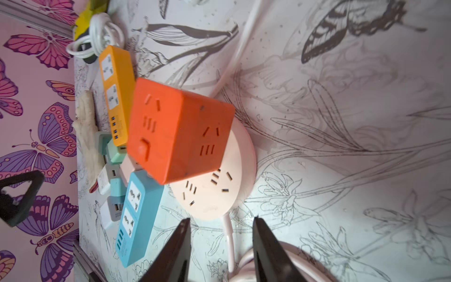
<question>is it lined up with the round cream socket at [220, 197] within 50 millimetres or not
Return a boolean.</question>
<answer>True</answer>
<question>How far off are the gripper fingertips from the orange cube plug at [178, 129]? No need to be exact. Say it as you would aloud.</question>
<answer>Sixty-two millimetres</answer>
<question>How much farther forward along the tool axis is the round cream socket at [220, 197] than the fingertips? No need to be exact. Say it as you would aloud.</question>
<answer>Forty-seven millimetres</answer>
